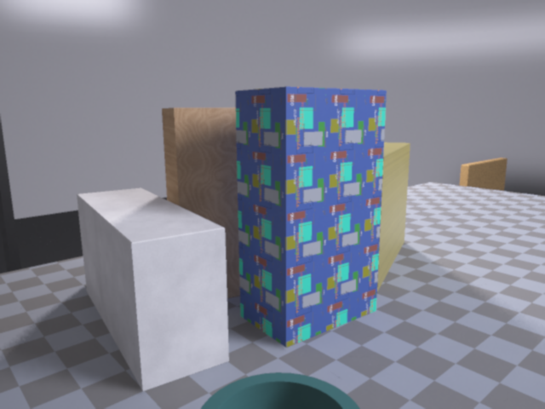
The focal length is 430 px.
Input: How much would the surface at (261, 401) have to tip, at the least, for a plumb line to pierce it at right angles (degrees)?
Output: 90°
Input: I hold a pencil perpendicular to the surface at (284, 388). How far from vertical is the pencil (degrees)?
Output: 90°
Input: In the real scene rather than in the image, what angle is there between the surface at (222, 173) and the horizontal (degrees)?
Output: 90°
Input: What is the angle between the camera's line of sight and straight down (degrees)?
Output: 78°
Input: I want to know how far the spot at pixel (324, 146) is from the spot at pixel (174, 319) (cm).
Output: 19.4 cm
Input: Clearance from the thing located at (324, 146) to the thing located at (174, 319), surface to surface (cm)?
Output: 5.0 cm
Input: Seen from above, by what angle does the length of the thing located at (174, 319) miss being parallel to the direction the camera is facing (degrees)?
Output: 33°
